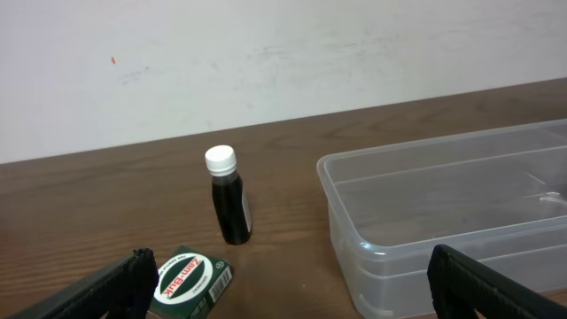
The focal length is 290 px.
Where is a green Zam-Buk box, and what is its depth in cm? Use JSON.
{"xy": [196, 276], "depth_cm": 27.9}
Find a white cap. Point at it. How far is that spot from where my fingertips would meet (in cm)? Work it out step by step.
Where the fingertips would meet: at (282, 262), depth ≈ 9.5 cm
White cap: at (219, 155), depth ≈ 29.8 cm
Forward = object depth − fingertip depth = 29.8 − 9.5 = 20.3 cm
Right of the fingertips ≈ -6.8 cm
Down from the fingertips ≈ -3.9 cm
Distance = √(forward² + right² + down²) = √(20.3² + (-6.8)² + (-3.9)²) = 21.8 cm
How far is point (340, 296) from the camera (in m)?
0.277
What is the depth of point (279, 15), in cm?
52.8
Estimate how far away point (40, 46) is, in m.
0.490
